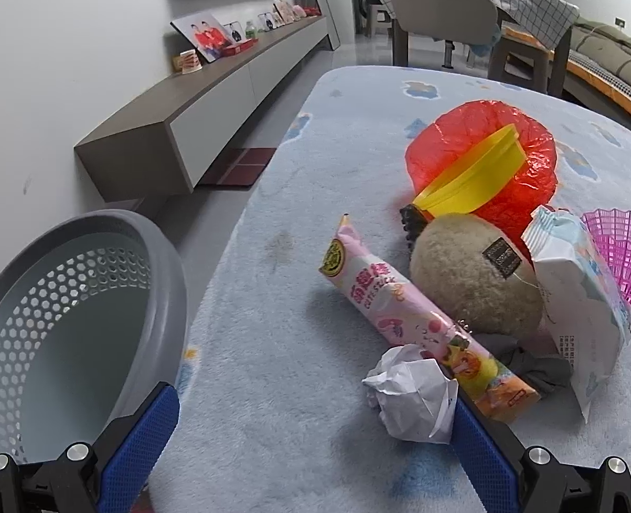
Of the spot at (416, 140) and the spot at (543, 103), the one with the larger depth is the spot at (543, 103).
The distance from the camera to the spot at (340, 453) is 4.7 in.
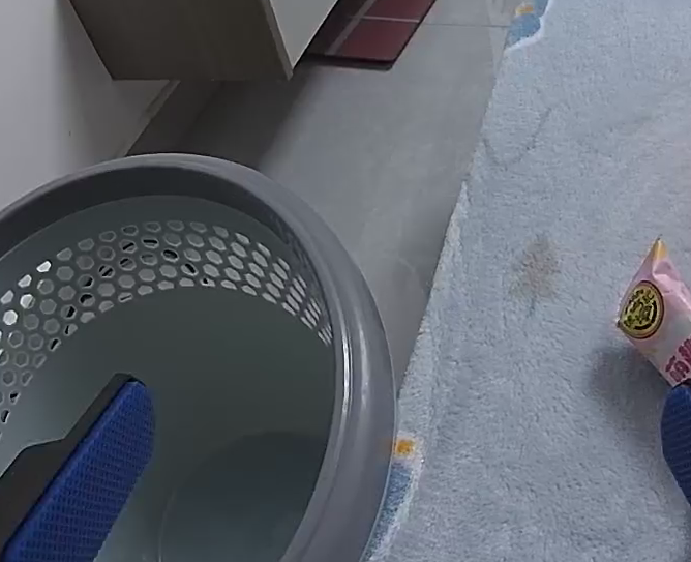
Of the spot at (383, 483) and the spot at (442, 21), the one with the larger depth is the spot at (442, 21).
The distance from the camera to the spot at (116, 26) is 31.0 in.
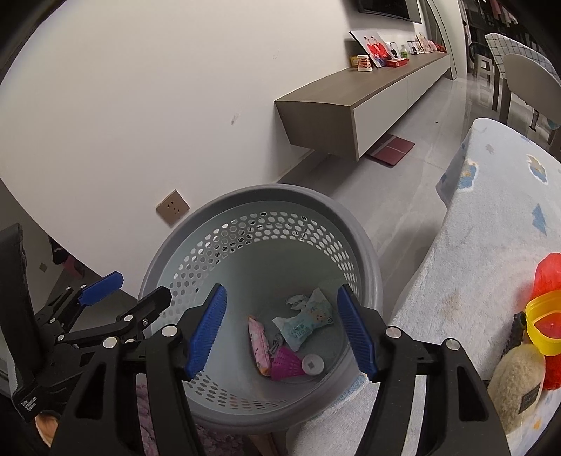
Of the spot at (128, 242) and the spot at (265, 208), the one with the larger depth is the spot at (128, 242).
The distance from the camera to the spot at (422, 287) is 6.0 in.
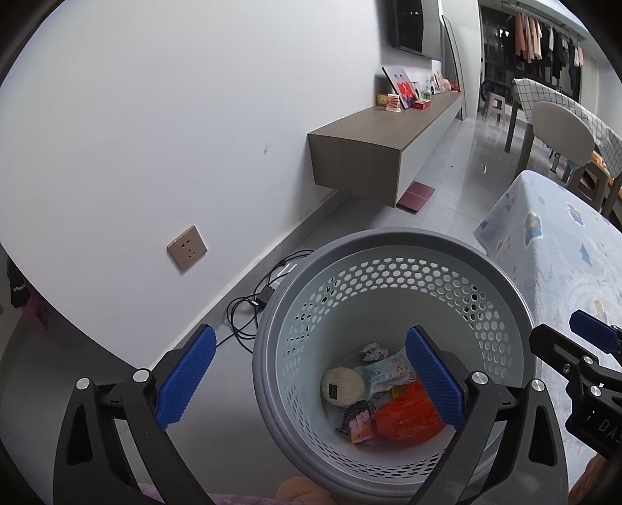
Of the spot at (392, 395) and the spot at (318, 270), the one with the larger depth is the spot at (392, 395).
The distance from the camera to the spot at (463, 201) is 40.0 in.
